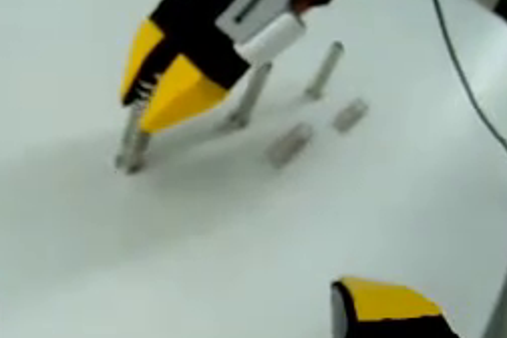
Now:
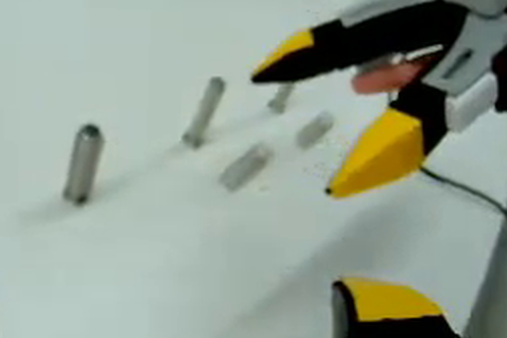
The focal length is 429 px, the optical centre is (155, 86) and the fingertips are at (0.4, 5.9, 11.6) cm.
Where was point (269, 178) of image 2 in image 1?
[308, 160]
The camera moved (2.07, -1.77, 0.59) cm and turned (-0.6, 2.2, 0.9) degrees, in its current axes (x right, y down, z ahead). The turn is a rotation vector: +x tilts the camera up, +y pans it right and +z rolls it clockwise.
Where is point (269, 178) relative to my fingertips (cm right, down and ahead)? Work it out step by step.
Same point in image 1: (308, 160)
Lens distortion: small
Without the rotation = (308, 160) rotated by (0.6, -2.2, -0.9) degrees = (291, 152)
Parallax in y = 152 - 178 = -26 px
Pixels from centre = 152 - 86 = 66 px
Depth = (focal length × move down - pixels from centre × move ahead) / parallax = (429 × (-1.77) - 66 × 0.59) / (-26) = (-759.33 - 38.94) / (-26) = -798.27 / (-26) = 30.7 cm
Right of the camera ≈ 8.5 cm
Down from the camera ≈ 6.9 cm
Offset = (right, down, depth) - fingertips = (8.5, 6.9, 30.7) - (0.4, 5.9, 11.6) = (8.1, 1.0, 19.1) cm
If I closed now, would that point be between the fingertips? no
